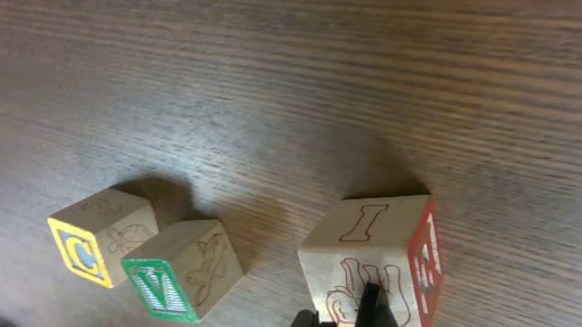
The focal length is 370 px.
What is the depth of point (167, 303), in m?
0.14
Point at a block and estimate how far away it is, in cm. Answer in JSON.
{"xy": [105, 225], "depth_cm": 15.2}
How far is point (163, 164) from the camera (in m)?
0.15
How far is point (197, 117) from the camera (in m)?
0.13
